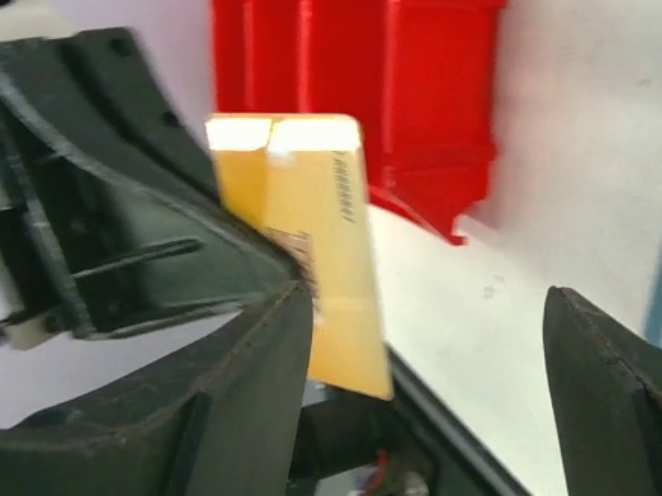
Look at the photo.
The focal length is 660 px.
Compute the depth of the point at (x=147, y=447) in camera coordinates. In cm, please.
6.8 centimeters.
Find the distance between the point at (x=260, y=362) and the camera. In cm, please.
10.8 centimeters.
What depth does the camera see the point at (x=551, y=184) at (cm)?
34.8 centimeters.
